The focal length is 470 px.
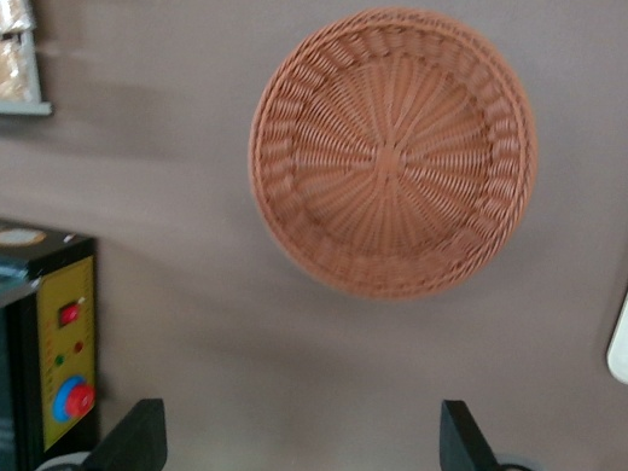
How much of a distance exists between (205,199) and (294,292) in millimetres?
158

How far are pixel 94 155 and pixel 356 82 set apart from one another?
337 mm

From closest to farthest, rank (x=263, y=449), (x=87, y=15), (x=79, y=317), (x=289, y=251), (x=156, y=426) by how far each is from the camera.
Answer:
(x=156, y=426)
(x=289, y=251)
(x=87, y=15)
(x=79, y=317)
(x=263, y=449)

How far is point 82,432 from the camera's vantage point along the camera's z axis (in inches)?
26.11

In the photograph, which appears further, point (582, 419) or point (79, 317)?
point (79, 317)

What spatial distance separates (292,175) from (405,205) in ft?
0.438

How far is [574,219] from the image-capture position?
50.5cm

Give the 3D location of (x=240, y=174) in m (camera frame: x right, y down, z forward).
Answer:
(-0.086, -0.072, 0.570)

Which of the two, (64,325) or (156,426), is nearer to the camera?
(156,426)

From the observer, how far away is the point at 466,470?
0.111m

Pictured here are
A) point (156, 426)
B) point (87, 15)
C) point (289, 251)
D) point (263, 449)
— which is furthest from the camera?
point (263, 449)

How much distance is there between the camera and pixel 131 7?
0.551 m

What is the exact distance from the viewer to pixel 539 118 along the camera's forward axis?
0.490 metres

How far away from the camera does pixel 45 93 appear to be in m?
0.594

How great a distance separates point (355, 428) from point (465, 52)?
1.569 ft

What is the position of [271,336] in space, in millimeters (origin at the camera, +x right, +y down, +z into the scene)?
(-56, 133, 613)

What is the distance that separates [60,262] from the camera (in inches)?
22.22

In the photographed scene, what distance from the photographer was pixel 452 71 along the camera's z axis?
48.4 centimetres

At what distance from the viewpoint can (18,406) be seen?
0.550m

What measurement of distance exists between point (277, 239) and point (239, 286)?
11.4 centimetres

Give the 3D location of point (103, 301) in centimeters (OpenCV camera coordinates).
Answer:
(-28.6, 9.0, 64.9)

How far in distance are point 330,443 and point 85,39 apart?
0.594 metres
